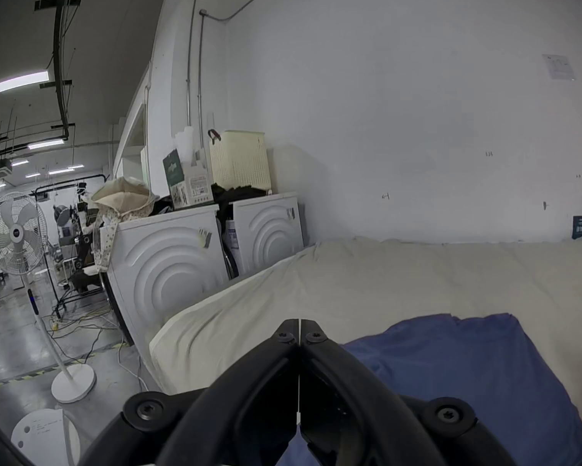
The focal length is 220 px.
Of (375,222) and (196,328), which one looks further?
(375,222)

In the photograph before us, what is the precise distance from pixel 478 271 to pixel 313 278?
2.013 feet

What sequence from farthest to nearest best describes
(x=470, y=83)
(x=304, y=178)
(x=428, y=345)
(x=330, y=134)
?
1. (x=304, y=178)
2. (x=330, y=134)
3. (x=470, y=83)
4. (x=428, y=345)

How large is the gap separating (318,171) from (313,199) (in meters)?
0.206

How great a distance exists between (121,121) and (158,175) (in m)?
3.989

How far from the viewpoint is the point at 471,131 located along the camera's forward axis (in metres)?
0.800

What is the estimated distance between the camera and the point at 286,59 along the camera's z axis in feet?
4.627

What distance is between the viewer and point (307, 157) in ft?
4.996

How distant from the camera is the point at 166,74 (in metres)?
1.573

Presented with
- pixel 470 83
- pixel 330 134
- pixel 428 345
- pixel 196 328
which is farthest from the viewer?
pixel 330 134

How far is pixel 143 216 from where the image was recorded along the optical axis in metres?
0.807

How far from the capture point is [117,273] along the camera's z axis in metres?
0.664

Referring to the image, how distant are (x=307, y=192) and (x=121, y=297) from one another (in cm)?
133.7

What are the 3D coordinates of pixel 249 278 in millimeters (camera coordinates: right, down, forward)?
(-180, 194, 917)

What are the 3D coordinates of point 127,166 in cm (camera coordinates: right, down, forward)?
(-365.3, -142.2, 382.8)

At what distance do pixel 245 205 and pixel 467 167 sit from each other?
122.8cm

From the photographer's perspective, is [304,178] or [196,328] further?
[304,178]

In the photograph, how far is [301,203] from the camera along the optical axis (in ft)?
5.432

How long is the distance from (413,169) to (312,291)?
35.63 inches

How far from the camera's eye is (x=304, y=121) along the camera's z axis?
1465 mm

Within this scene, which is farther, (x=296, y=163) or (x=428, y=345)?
(x=296, y=163)

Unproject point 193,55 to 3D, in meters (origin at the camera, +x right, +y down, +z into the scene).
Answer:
(-1.028, -1.800, 1.601)

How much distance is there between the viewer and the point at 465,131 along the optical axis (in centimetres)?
81.9
